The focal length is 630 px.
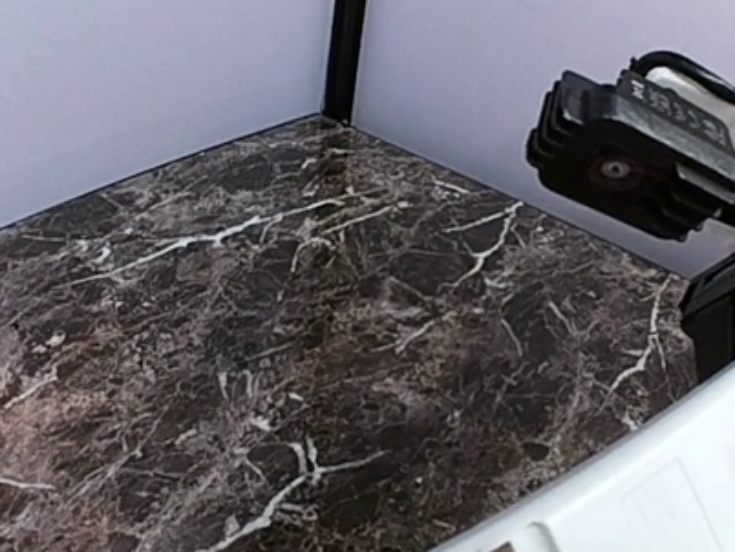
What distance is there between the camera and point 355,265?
1.702 feet

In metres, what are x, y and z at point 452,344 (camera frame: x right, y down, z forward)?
(0.061, 0.050, 0.448)

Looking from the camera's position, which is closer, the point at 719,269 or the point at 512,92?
the point at 719,269

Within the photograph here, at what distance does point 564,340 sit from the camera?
463 millimetres

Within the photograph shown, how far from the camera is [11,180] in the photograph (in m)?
0.526

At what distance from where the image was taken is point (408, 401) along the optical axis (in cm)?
39.9

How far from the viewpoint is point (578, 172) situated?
15.3 cm

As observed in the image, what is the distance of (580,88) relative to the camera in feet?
0.482

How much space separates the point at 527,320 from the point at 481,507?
18.4 centimetres

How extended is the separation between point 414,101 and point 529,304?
387mm

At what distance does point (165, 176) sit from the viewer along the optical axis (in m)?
0.610

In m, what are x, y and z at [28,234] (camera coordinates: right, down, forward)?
(-0.302, -0.034, 0.502)

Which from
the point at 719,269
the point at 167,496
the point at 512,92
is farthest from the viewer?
the point at 512,92

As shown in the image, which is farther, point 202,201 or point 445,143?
point 445,143

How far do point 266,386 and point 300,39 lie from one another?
20.05 inches

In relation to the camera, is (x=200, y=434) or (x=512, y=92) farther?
(x=512, y=92)

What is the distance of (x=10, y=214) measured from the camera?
0.539 metres

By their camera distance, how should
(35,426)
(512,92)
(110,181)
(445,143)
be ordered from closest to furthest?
(35,426) < (110,181) < (512,92) < (445,143)

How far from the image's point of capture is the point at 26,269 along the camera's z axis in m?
0.464

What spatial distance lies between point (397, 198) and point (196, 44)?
0.908 ft

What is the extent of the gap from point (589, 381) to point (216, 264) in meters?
0.302

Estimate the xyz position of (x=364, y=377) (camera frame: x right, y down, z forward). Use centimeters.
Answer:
(-0.2, 6.7, 41.3)

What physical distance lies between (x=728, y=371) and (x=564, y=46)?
575mm
